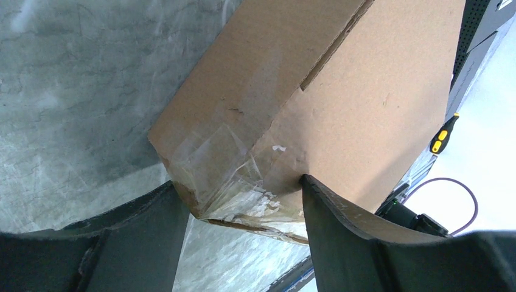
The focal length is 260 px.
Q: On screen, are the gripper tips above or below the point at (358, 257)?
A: above
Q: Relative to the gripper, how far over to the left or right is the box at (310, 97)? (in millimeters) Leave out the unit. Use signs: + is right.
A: 28
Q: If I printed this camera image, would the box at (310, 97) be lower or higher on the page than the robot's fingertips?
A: higher
